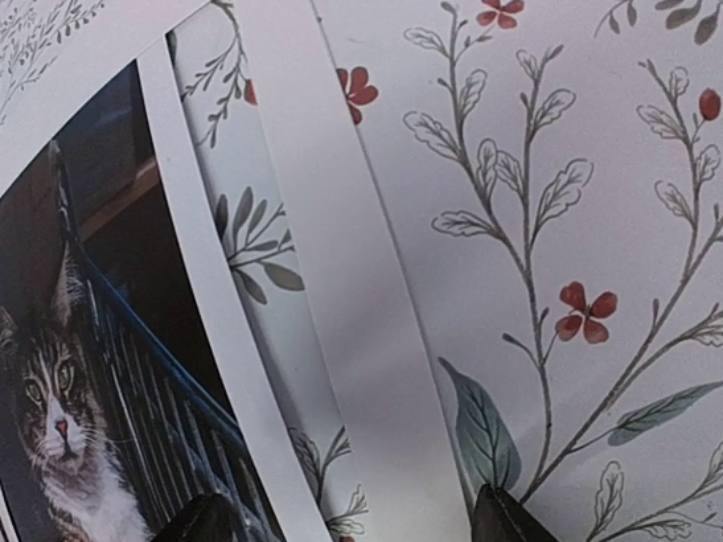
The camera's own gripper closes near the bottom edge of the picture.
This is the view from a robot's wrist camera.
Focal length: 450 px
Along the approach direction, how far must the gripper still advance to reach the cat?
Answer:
3.0 inches
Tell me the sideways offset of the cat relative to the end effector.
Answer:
left 5.1 inches
